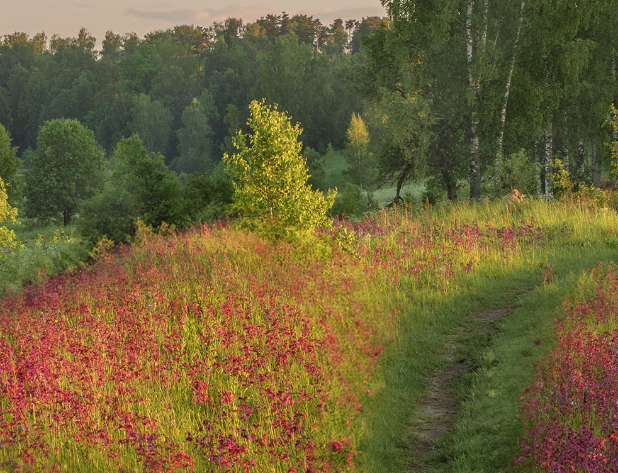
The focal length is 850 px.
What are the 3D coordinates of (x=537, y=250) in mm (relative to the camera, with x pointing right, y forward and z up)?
(5024, 20567, -332)

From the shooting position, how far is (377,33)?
3465 cm

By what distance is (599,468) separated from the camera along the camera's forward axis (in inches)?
285

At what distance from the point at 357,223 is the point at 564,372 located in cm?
1528

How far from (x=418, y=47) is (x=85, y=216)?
13.9m

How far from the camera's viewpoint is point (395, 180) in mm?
60640

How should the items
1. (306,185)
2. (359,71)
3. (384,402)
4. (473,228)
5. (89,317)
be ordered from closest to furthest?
(384,402) → (89,317) → (306,185) → (473,228) → (359,71)

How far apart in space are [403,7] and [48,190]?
141ft

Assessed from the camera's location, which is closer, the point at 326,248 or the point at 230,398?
the point at 230,398

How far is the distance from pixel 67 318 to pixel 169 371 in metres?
2.92

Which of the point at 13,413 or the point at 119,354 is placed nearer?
the point at 13,413

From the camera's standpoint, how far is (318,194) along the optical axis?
18.0 m

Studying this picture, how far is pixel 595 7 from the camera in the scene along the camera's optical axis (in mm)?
36457

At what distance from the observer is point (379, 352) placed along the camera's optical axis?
12174 millimetres

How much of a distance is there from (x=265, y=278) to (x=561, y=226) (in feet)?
34.0

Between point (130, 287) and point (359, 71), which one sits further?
point (359, 71)

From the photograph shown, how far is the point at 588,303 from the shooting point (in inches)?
548

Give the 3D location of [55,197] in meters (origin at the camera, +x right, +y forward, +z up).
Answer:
(-20.98, 67.96, 3.23)

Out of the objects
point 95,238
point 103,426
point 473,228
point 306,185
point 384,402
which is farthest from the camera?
point 95,238

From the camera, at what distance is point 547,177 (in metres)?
37.4

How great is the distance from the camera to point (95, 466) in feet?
26.2

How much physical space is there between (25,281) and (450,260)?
11118 millimetres

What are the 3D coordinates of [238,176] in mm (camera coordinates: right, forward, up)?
(-1508, 17814, 1250)
